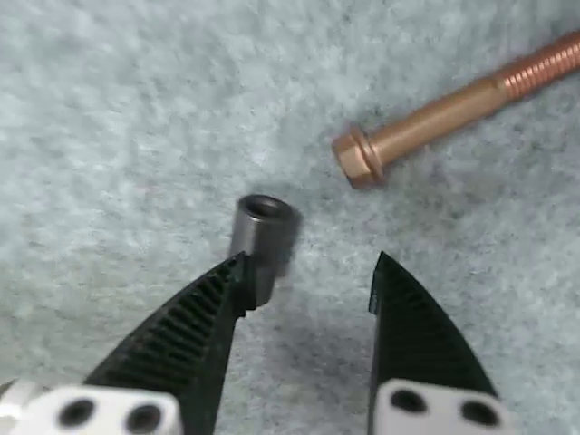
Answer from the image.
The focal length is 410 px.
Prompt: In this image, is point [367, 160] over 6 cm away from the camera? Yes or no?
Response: Yes

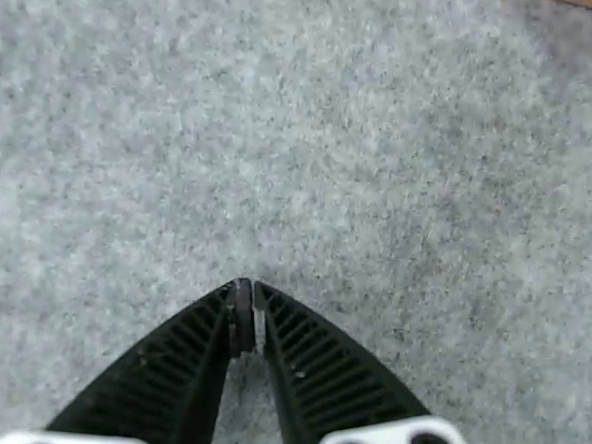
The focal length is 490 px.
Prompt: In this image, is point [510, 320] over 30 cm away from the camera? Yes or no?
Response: No

